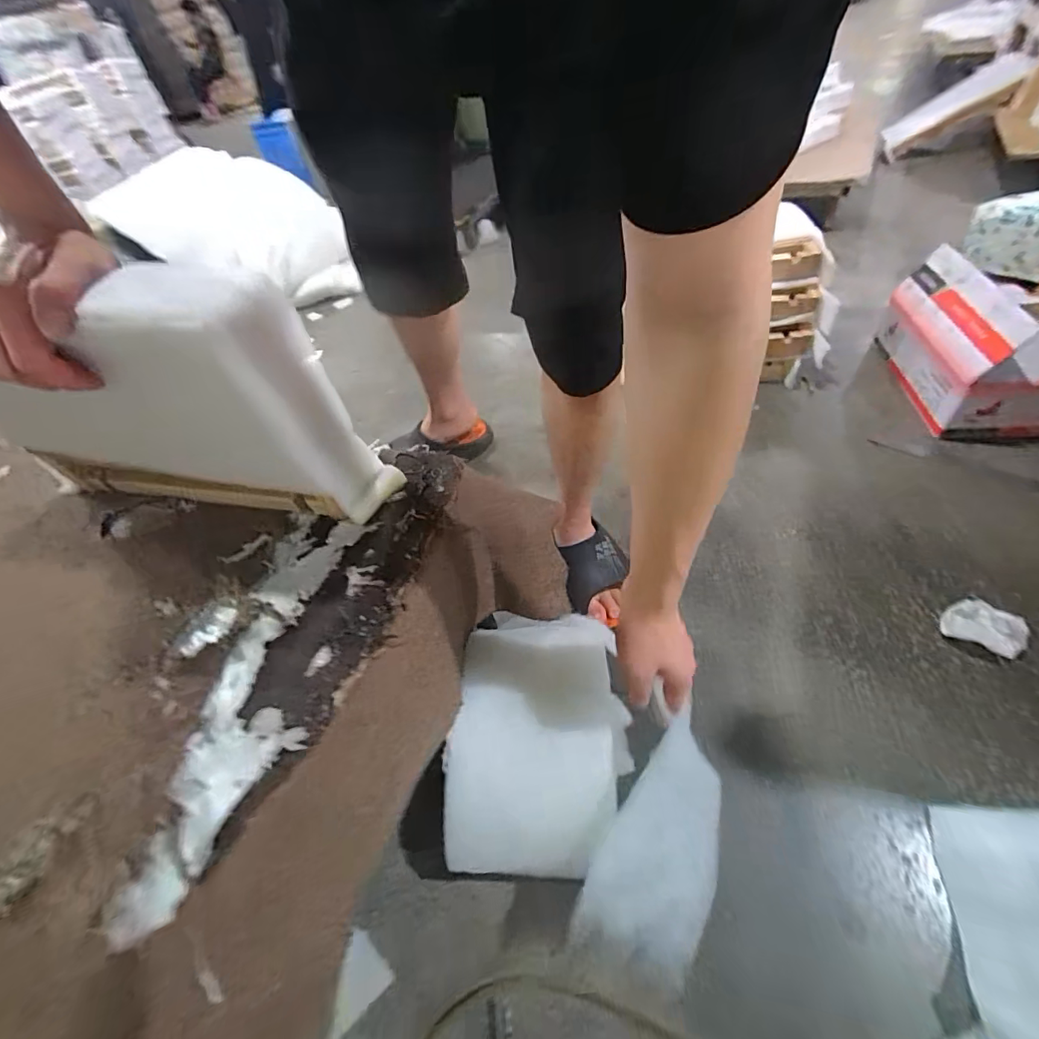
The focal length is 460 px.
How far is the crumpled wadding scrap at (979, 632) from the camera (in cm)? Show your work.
Edges: (940, 614), (1028, 647)
True span ≈ 12.7 cm
Span in the image = √((1028 - 940)² + (647 - 614)²) = 94 px
Distance from the camera = focal length · true span / span in the image = 460 · 12.7 / 94 = 62.1 cm
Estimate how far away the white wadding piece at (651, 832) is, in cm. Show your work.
Edges: (688, 699), (598, 959)
True span ≈ 27.7 cm
Span in the image = √((688 - 598)² + (959 - 699)²) = 275 px
Distance from the camera = focal length · true span / span in the image = 460 · 27.7 / 275 = 46.3 cm
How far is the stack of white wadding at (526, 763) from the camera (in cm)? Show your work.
Edges: (539, 619), (541, 879)
True span ≈ 28.6 cm
Span in the image = √((541 - 539)² + (879 - 619)²) = 260 px
Distance from the camera = focal length · true span / span in the image = 460 · 28.6 / 260 = 50.6 cm
